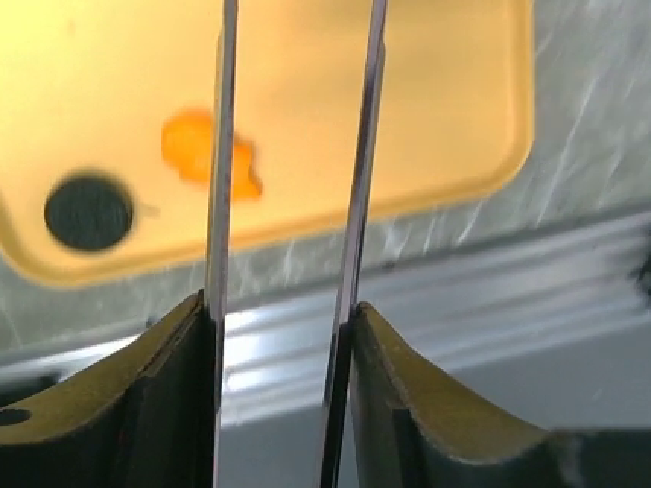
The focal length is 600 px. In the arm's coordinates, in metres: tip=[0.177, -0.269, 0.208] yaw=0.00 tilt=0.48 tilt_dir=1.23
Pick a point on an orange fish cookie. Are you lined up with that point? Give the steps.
Orange fish cookie: at (187, 131)
Going straight down, the gripper lands at: (238, 125)
Offset right in the image ~ -0.027 m
Offset up in the image ~ 0.001 m
Image right, in the arm's axes = (cos(yaw), sin(yaw)) = (cos(0.00), sin(0.00)) = (1.000, 0.000)
Image up, in the arm's axes = (-sin(yaw), cos(yaw)) = (0.000, 1.000)
Move = offset right * image right + offset up * image up = -0.027 * (1.000, 0.000) + 0.001 * (0.000, 1.000) = (-0.027, 0.001) m
Goal = tip + move = (0.177, -0.269) + (-0.027, 0.001) = (0.150, -0.268) m
Length of the move = sqrt((-0.027)**2 + 0.001**2) = 0.027 m
Lined up (within 0.02 m)? 0.027 >= 0.02, so no
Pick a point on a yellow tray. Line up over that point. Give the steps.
Yellow tray: at (49, 0)
Going straight down, the gripper lands at: (238, 125)
Offset right in the image ~ -0.088 m
Offset up in the image ~ 0.064 m
Image right, in the arm's axes = (cos(yaw), sin(yaw)) = (cos(0.00), sin(0.00)) = (1.000, 0.000)
Image up, in the arm's axes = (-sin(yaw), cos(yaw)) = (0.000, 1.000)
Move = offset right * image right + offset up * image up = -0.088 * (1.000, 0.000) + 0.064 * (0.000, 1.000) = (-0.088, 0.064) m
Goal = tip + move = (0.177, -0.269) + (-0.088, 0.064) = (0.089, -0.205) m
Length of the move = sqrt((-0.088)**2 + 0.064**2) = 0.109 m
Lined up before the move (within 0.02 m)? 0.109 >= 0.02, so no
